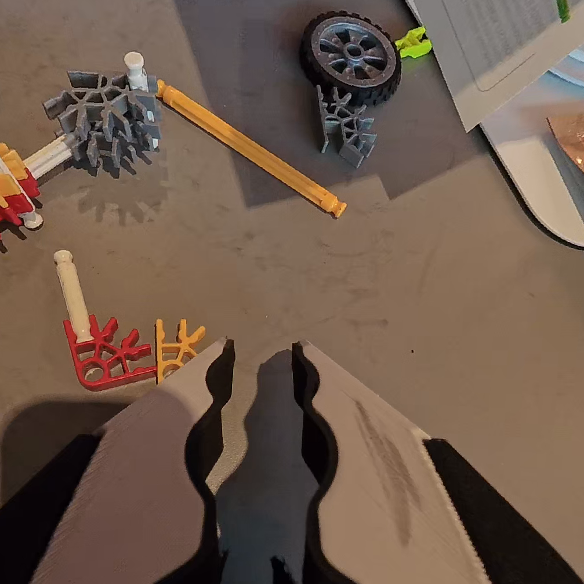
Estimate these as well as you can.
Seen from the camera, the surface at column 419, row 22 lies at a depth of 26.0 cm.
In camera coordinates, the surface at column 451, row 550 has a depth of 6.6 cm.
The depth at the surface at column 83, row 374 is 14.0 cm.
From the viewpoint of this photo, the surface at column 272, row 164 is 19.4 cm away.
Going straight from the surface at column 83, row 374 to the surface at column 151, row 286 covers 3.9 cm.
Behind the surface at column 151, row 286, at a greater camera distance, sits the surface at column 210, row 112, by 3.3 cm.
